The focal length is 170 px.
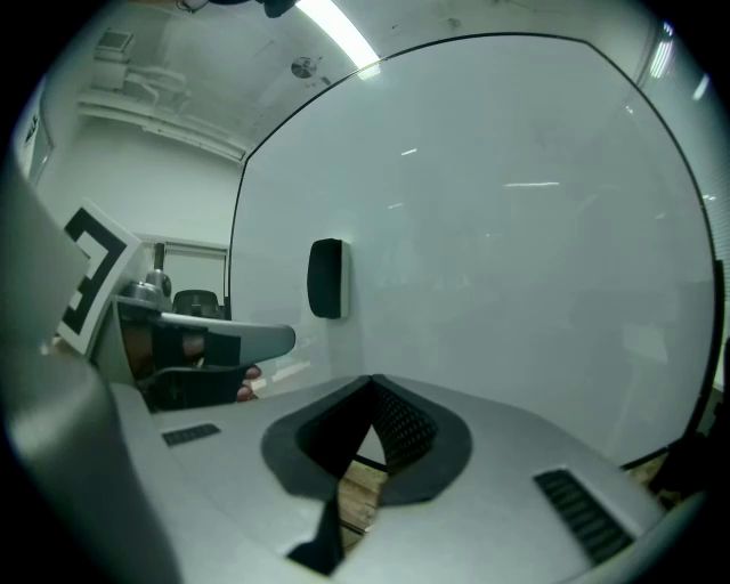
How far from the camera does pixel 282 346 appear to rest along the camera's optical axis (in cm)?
10.5

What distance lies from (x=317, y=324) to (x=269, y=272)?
0.180m

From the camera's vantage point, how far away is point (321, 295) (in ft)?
0.761

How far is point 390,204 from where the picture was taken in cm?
21.0

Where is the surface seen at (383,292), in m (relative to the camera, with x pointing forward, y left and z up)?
(0.214, -0.020, -0.003)

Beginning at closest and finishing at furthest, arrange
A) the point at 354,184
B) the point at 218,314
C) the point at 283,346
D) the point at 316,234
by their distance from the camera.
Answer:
the point at 283,346 < the point at 354,184 < the point at 316,234 < the point at 218,314

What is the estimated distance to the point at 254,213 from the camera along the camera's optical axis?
1.320ft

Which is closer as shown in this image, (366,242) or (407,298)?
(407,298)

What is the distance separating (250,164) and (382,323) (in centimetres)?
71.7

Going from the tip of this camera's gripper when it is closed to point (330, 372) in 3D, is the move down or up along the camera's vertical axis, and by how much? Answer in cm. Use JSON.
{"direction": "down", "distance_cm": 7.8}

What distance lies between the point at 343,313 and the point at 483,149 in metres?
0.277

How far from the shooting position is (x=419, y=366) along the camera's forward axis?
0.624ft

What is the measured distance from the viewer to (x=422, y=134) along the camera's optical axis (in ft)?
0.609

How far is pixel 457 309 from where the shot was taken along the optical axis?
171mm

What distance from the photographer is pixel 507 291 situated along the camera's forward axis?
0.147 m

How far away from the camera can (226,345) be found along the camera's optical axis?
81 millimetres

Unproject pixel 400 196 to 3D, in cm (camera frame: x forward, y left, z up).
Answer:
(20.3, -4.2, 12.0)

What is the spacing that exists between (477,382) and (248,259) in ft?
1.775

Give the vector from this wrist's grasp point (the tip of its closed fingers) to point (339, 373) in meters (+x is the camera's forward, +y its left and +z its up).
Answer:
(0.141, 0.037, -0.075)

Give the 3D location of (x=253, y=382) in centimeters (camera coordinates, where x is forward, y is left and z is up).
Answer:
(40.4, 32.5, -26.3)

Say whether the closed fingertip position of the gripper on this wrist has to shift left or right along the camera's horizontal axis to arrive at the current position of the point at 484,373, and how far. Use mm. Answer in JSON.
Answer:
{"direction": "right", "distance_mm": 132}

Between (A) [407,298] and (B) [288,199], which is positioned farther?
(B) [288,199]

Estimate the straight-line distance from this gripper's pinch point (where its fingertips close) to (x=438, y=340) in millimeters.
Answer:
113

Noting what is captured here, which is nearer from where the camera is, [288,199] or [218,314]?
[288,199]

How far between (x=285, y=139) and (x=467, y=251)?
53.6cm

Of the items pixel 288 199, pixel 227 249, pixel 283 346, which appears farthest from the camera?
pixel 227 249

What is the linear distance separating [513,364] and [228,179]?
259.5 centimetres
